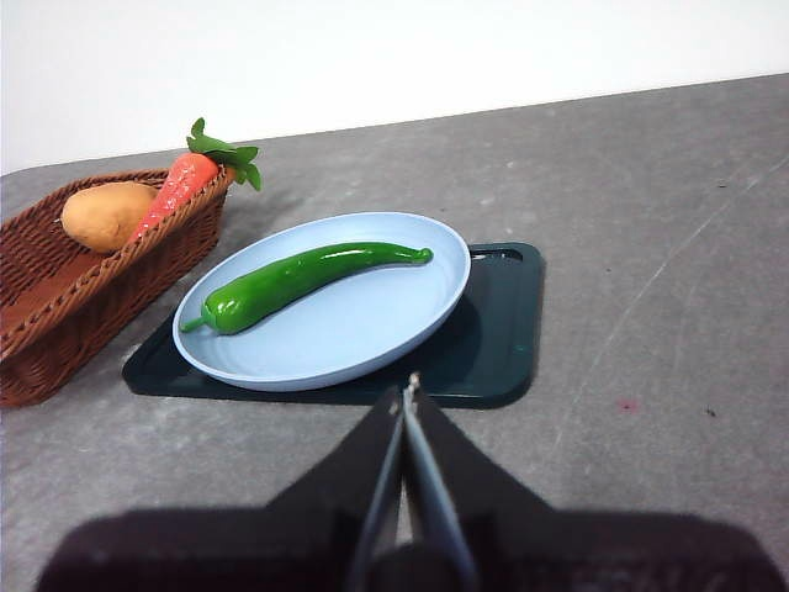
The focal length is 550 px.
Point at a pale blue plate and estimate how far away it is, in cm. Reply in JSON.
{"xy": [354, 326], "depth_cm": 36.2}
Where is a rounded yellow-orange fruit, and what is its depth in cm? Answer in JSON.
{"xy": [102, 215], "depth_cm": 47.8}
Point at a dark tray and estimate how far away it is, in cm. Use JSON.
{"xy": [477, 363], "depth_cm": 31.5}
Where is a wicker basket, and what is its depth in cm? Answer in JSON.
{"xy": [69, 296], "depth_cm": 34.9}
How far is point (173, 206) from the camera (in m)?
0.46
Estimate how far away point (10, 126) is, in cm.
85.4
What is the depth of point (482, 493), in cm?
8.3
